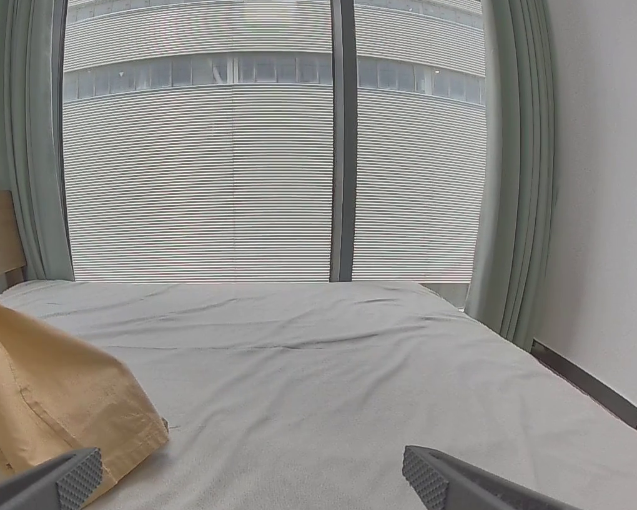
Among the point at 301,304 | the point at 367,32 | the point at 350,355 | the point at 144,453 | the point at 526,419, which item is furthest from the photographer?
the point at 367,32

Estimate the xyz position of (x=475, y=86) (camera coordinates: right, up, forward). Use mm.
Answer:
(841, 873, 1565)

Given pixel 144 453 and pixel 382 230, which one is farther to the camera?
pixel 382 230

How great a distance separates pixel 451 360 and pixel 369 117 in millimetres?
1155

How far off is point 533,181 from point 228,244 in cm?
155.7

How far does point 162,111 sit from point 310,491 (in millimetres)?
1619

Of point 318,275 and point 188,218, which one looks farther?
point 318,275

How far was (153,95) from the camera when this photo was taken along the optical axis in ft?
4.478

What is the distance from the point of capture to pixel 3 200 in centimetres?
108.0

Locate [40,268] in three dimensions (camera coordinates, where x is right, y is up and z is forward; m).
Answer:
(-1.353, -0.037, 1.223)

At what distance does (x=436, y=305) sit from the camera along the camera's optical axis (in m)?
1.251

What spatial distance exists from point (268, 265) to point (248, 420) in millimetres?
1140

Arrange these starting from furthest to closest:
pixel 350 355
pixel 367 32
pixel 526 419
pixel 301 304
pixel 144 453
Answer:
1. pixel 367 32
2. pixel 301 304
3. pixel 350 355
4. pixel 526 419
5. pixel 144 453

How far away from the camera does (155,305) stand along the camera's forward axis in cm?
105.9

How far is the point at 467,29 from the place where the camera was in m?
1.534

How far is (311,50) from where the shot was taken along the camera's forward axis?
1.496 m

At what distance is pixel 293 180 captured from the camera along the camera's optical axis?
1.580 meters

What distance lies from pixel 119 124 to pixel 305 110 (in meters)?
0.920

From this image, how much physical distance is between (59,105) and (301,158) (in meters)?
1.279

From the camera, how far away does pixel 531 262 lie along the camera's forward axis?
1.589 m

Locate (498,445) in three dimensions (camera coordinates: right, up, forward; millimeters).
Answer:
(320, -308, 472)

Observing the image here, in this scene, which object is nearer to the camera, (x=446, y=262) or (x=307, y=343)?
(x=307, y=343)

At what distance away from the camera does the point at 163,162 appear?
1.427 m
